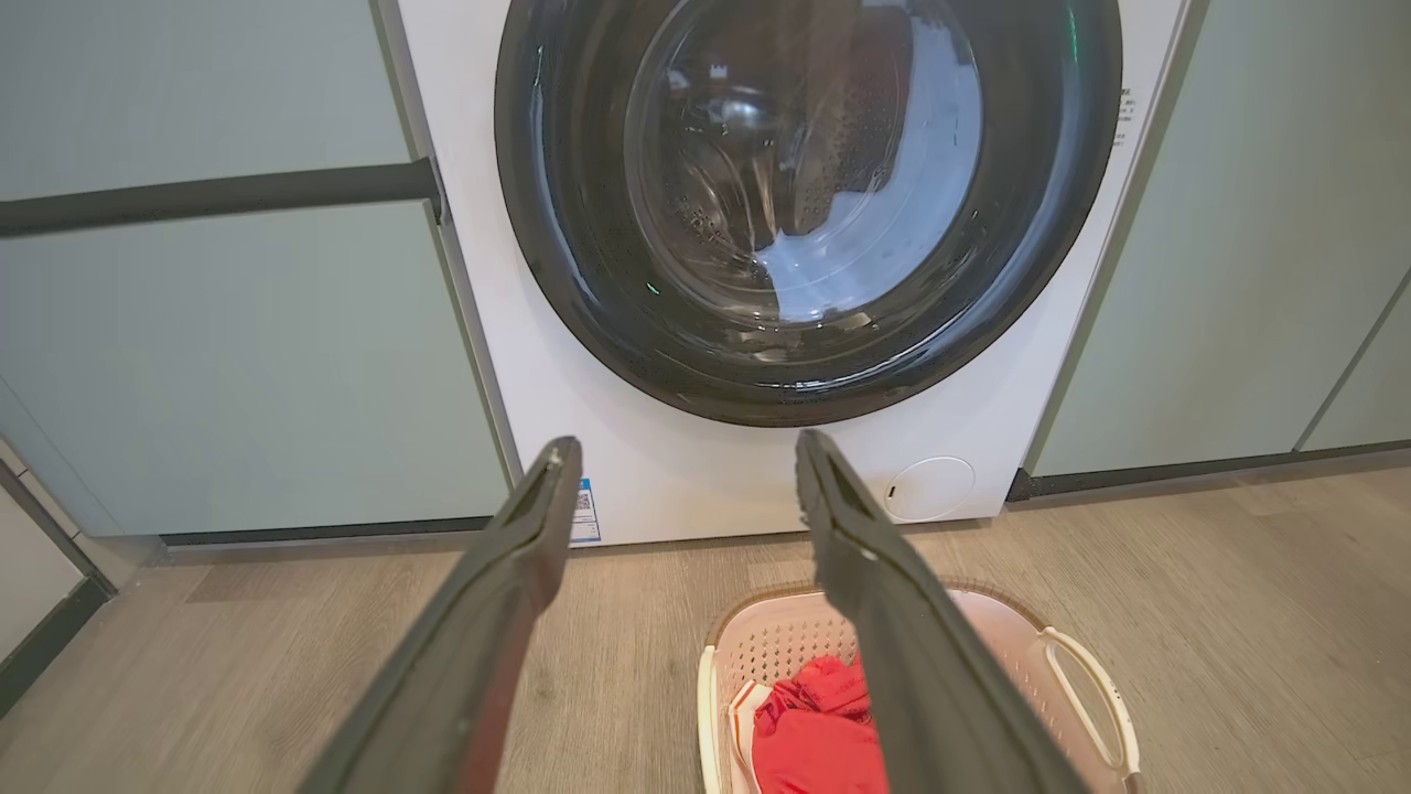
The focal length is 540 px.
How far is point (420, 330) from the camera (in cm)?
52.3
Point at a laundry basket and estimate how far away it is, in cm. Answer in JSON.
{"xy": [786, 626], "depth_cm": 50.7}
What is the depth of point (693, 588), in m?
0.672
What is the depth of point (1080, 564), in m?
0.687
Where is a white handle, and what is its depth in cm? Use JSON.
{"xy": [1055, 635], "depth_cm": 43.1}
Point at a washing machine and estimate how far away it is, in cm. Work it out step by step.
Position in the image: (786, 191)
Opposite edges: (465, 272), (1095, 272)
Span in the image = 1095 - 465 = 630 px
Actual span: about 60.8 cm
Depth = focal length * actual span / span in the image = 540 * 60.8 / 630 = 52.1 cm
